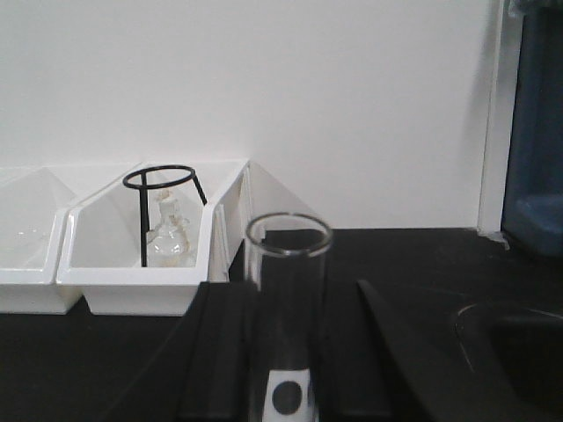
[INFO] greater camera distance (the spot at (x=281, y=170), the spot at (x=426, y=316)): The spot at (x=281, y=170).
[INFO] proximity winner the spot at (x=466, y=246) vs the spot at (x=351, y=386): The spot at (x=351, y=386).
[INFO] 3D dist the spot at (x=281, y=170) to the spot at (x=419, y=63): 224 mm.
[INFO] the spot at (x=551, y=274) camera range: 478 mm.
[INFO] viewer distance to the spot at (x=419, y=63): 542 mm.
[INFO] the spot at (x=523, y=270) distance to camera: 492 mm.
